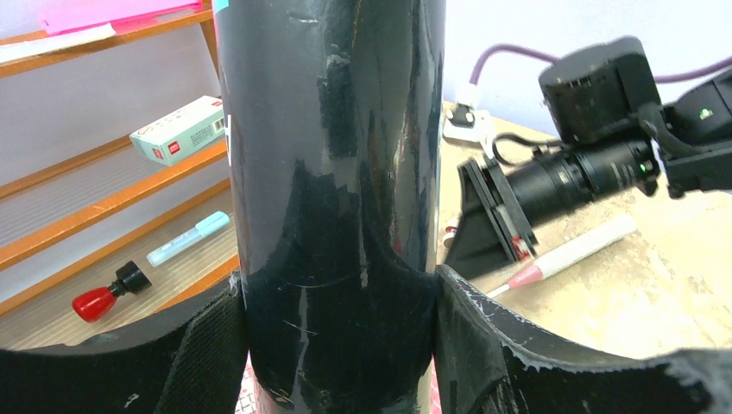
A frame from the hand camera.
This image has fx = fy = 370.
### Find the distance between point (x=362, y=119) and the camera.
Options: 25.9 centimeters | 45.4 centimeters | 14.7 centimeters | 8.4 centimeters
8.4 centimeters

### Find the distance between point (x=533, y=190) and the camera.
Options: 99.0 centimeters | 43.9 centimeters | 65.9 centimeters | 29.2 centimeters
29.2 centimeters

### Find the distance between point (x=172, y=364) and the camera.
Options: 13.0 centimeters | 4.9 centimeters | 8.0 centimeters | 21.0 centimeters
8.0 centimeters

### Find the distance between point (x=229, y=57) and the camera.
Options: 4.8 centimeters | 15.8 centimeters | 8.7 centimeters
8.7 centimeters

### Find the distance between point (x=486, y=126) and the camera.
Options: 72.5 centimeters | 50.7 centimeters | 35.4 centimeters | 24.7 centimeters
35.4 centimeters

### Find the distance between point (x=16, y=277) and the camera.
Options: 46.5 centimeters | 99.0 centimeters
46.5 centimeters

